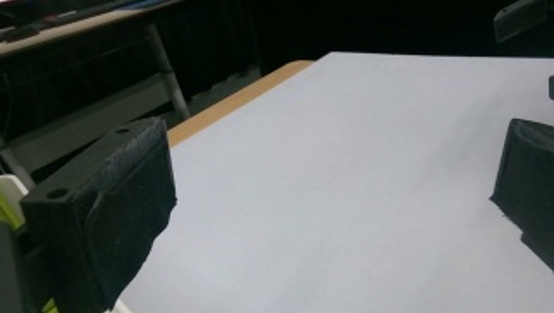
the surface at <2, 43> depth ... 1.269m
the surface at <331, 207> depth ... 0.321m
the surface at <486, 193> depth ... 0.292m
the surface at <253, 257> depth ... 0.292m
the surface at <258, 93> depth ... 0.652m
